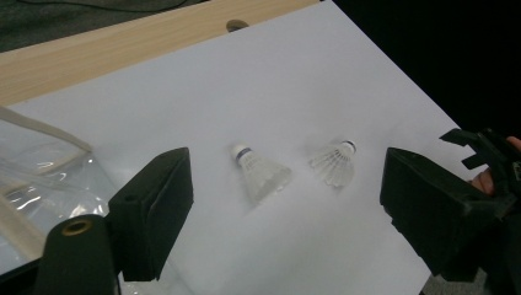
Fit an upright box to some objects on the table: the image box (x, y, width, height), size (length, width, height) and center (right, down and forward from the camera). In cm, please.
1. white shuttlecock: [232, 145, 59, 58], [7.1, 6.4, 5.6], [0.5, 2.5, 34.4] cm
2. white shuttlecock: [310, 141, 46, 46], [6.4, 6.3, 2.0], [11.7, 2.5, 40.2] cm

